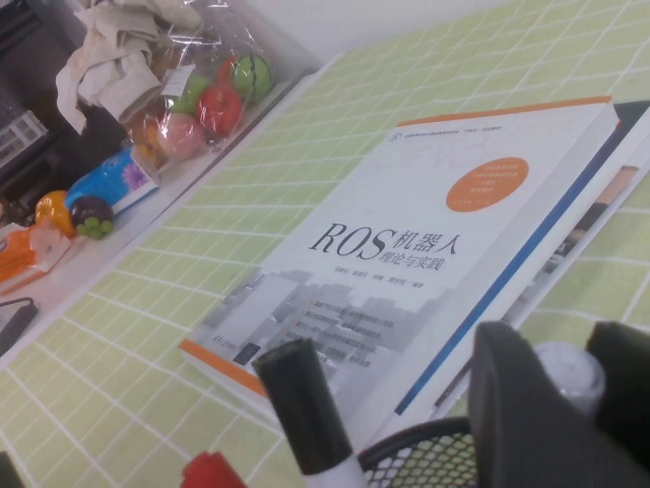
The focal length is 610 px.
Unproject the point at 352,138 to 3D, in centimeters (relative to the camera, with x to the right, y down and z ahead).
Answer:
(3.9, -12.2, 66.9)

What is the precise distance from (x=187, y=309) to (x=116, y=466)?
0.545ft

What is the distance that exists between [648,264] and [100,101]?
1.030 metres

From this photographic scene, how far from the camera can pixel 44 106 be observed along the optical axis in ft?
6.130

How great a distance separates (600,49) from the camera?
20.23 inches

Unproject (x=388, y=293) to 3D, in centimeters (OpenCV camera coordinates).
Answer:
(4.0, 2.4, 33.9)

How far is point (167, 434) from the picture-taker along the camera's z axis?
417mm

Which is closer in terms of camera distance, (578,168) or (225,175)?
(578,168)

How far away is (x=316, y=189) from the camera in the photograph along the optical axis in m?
0.612

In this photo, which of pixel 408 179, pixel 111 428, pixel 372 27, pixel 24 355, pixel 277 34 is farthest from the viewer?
pixel 277 34

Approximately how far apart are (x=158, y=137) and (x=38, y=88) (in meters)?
1.048

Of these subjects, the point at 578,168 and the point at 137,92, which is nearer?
the point at 578,168

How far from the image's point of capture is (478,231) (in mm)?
340

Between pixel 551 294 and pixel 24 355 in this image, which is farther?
pixel 24 355

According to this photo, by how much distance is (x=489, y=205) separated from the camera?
0.354 m

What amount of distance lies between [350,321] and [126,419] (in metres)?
0.221

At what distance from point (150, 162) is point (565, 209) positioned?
876 millimetres

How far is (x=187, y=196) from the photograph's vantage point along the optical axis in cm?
84.9

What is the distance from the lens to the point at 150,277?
0.676 meters

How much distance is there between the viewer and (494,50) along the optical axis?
0.644 meters

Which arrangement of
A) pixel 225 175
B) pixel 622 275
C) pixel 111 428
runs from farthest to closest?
pixel 225 175, pixel 111 428, pixel 622 275

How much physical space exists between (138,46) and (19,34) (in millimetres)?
895

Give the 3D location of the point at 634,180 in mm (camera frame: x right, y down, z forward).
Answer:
(184, -41, 358)
